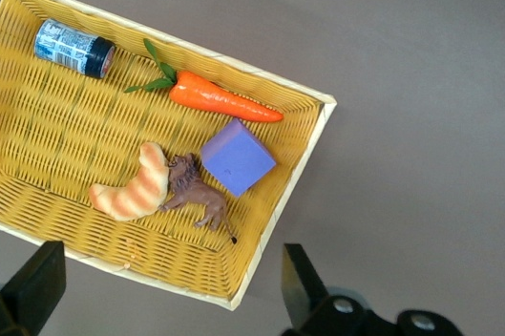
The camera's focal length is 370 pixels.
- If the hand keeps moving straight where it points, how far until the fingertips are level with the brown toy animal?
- roughly 29.7 cm
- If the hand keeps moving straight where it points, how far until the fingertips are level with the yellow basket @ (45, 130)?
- roughly 32.4 cm
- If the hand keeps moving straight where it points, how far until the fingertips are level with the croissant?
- roughly 29.4 cm
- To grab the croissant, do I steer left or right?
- left
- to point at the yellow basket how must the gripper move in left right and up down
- left by 19.2 cm, up by 0.5 cm
